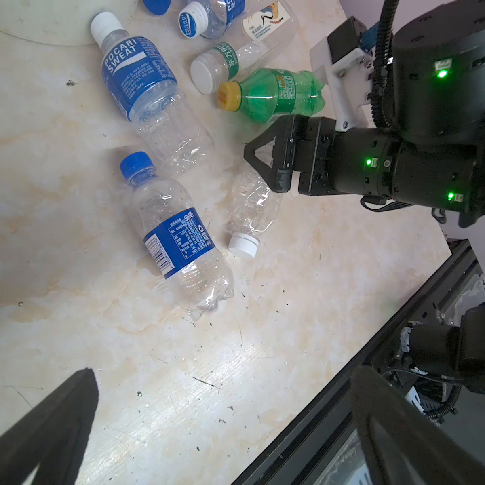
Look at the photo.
Input: Please tell me the depth of the bottle cap @ <242, 245> as seen from the camera.
Output: Approximately 0.298 metres.
Input: Is the yellow-capped green bottle @ <277, 91> left or right of the gripper, and by how much?
Output: Right: 0.074 metres.
Input: In the wrist image, what vertical offset does the yellow-capped green bottle @ <277, 91> have from the end effector's pointing axis?
Output: Up: 0.081 metres.
Input: in my own camera frame should I move up or down so I'm pointing straight at the white-capped bottle @ <258, 34>
Output: Up.
Input: Relative to the TCP, is the blue-capped bottle @ <191, 263> off to the right?
Output: No.
